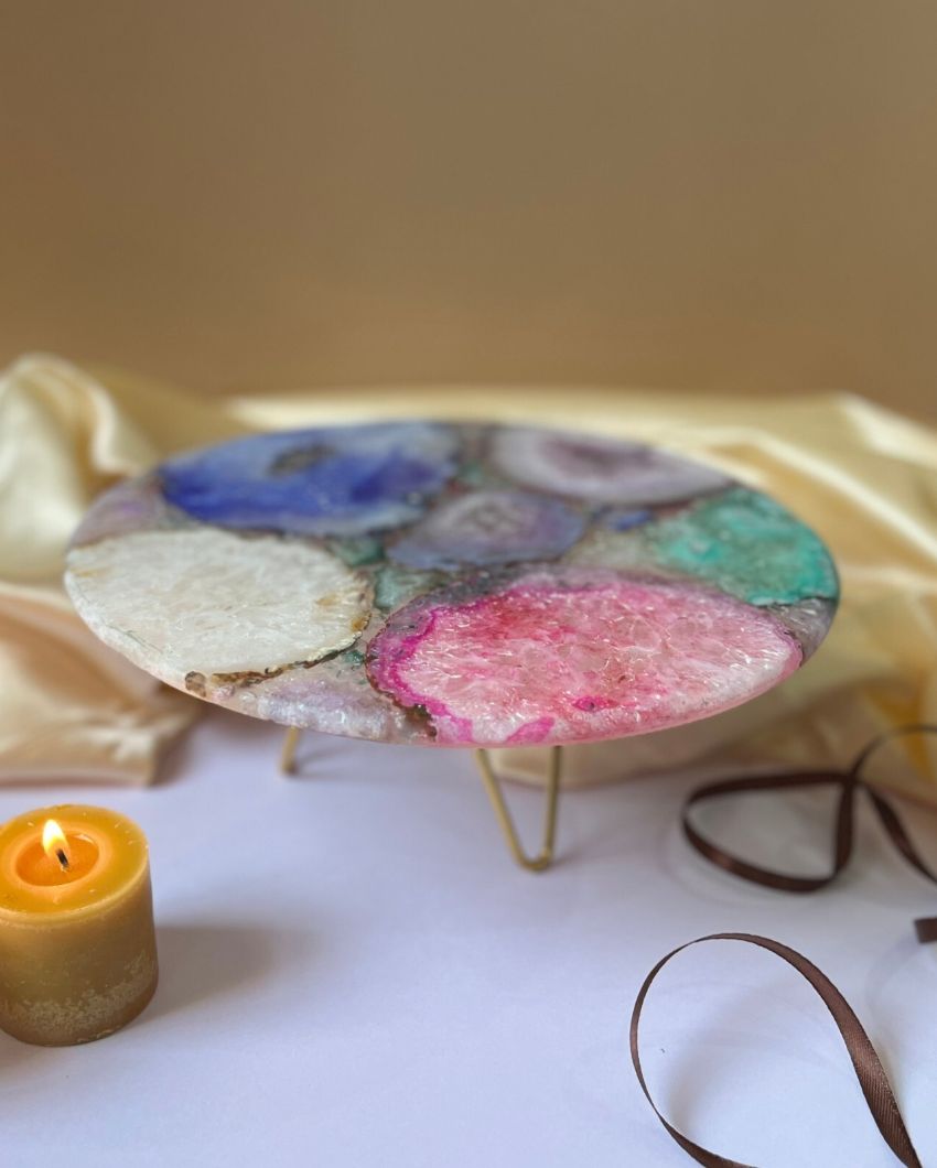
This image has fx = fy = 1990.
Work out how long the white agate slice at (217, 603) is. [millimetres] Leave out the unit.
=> 103
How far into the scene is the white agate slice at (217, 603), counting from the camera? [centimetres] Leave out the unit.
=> 68.9
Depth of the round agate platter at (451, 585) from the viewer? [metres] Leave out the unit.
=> 0.708
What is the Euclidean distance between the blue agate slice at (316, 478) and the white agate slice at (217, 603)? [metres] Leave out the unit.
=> 0.131
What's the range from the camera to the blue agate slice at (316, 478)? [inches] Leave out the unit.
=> 31.8
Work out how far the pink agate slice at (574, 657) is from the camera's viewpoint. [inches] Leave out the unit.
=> 26.0
